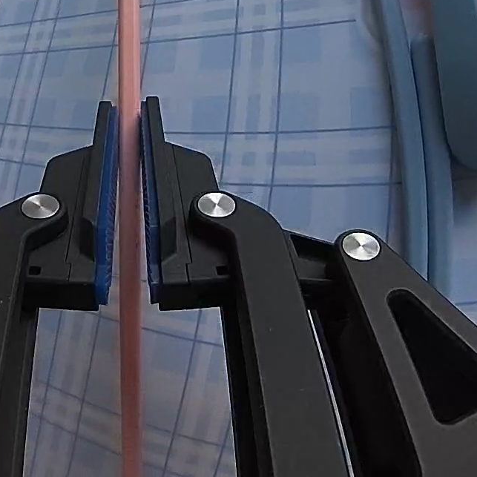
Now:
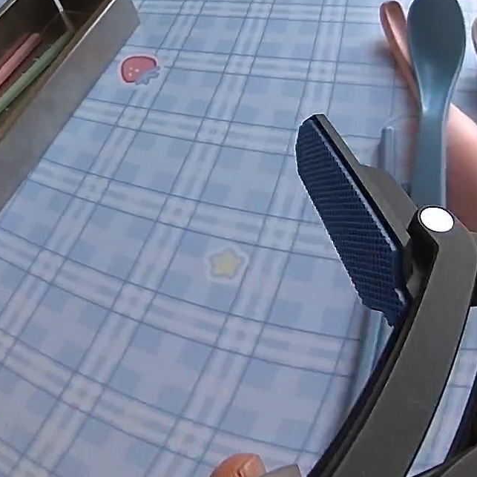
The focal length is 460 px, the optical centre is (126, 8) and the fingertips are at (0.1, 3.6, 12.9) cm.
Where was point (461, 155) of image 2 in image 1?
out of view
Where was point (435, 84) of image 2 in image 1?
out of view
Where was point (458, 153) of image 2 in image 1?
out of view
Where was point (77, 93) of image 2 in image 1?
out of view
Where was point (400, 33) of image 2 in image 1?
out of view
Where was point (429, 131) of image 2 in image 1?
out of view
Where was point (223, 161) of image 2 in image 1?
[153, 64]
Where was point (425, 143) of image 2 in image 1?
out of view
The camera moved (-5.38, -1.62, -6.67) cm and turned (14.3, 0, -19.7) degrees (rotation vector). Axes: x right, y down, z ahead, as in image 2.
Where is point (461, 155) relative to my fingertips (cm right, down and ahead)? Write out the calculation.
Match in image 1: out of view, so can't triangulate
Estimated depth ≈ 15.0 cm
Right of the camera ≈ 14.3 cm
Down from the camera ≈ 6.3 cm
Offset = (right, down, depth) − fingertips = (14.3, 6.3, 15.0) − (0.1, 3.6, 12.9) = (14.2, 2.7, 2.1) cm
If I closed now, would that point be between the fingertips? no
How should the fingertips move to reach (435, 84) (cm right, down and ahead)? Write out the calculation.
Match in image 1: out of view, so can't triangulate
Estimated depth ≈ 18.5 cm
Right of the camera ≈ 15.1 cm
Down from the camera ≈ 3.7 cm
Offset = (right, down, depth) − fingertips = (15.1, 3.7, 18.5) − (0.1, 3.6, 12.9) = (15.0, 0.1, 5.6) cm
If I closed now, would that point be between the fingertips? no
